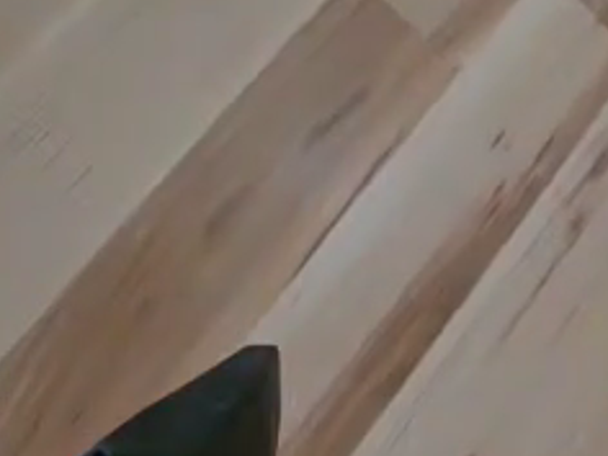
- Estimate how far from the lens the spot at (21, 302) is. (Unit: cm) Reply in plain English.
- Somewhere near 21.4 cm.
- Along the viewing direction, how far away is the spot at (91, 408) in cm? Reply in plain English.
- 21.6 cm from the camera.
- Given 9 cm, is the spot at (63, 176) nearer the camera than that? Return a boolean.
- False
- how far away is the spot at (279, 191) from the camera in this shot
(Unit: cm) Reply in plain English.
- 23.4 cm, roughly.
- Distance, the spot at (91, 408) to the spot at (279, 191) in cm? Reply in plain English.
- ~7.5 cm
